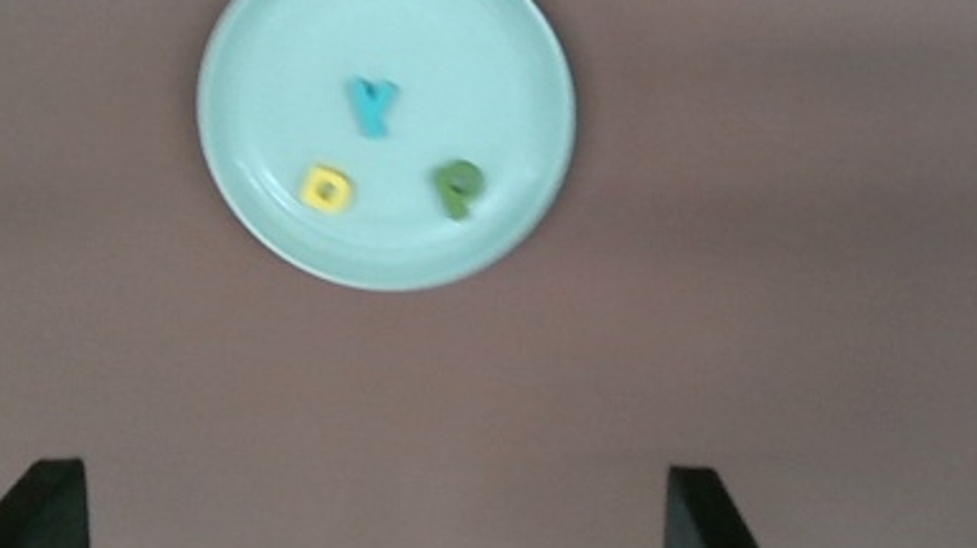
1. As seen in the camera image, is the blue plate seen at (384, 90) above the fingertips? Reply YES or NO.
YES.
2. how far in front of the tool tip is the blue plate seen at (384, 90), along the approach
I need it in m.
Something like 0.39 meters.
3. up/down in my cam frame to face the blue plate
Needs to go up.
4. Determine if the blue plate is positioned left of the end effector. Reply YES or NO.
YES.
